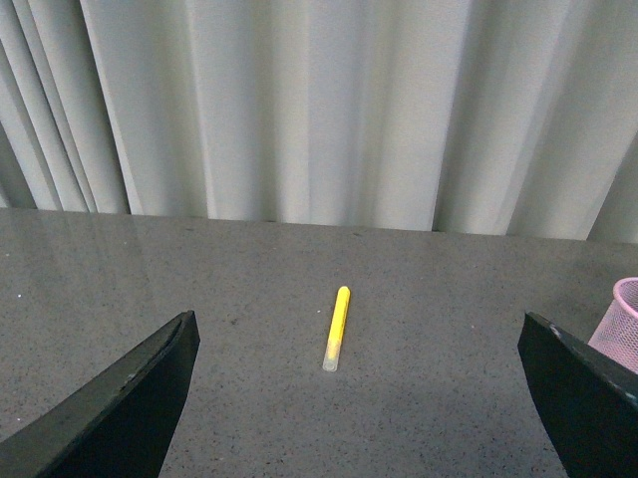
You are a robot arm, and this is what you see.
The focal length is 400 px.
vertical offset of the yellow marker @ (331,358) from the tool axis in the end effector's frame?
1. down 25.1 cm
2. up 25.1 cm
1
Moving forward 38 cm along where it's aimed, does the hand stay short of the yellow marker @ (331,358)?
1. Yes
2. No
2
